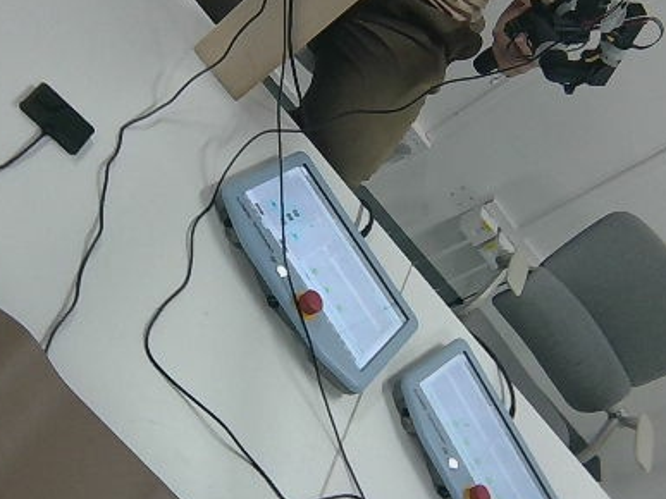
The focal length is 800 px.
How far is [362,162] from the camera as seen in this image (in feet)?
4.262

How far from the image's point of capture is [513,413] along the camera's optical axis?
4.132 ft

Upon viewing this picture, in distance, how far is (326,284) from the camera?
1.018m

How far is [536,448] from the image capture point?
127.1cm

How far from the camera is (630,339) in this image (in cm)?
205.6

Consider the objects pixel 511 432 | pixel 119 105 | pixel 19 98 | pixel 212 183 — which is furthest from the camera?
pixel 511 432

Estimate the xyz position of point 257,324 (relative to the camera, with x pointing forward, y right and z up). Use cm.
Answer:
(93.4, -8.9, -8.8)

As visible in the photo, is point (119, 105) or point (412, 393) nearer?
point (119, 105)

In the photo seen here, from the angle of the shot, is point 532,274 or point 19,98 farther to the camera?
point 532,274

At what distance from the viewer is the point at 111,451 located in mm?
579

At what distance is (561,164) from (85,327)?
194.6cm

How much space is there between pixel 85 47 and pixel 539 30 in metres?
0.570

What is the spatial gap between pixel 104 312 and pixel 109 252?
0.070m

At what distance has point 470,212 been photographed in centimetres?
259.5

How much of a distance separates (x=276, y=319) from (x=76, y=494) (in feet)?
1.445

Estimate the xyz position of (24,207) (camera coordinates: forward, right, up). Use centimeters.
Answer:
(76.4, -29.8, 4.1)

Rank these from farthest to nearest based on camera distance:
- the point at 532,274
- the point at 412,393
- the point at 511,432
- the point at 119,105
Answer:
the point at 532,274 > the point at 511,432 > the point at 412,393 > the point at 119,105

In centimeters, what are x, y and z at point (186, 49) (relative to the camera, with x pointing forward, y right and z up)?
(108.5, -20.0, 27.5)

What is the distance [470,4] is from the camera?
4.871ft

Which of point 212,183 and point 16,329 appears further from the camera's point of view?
point 212,183

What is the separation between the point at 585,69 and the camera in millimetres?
1053

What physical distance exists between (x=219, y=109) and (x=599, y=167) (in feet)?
5.346

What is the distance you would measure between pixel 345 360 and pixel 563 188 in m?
1.675
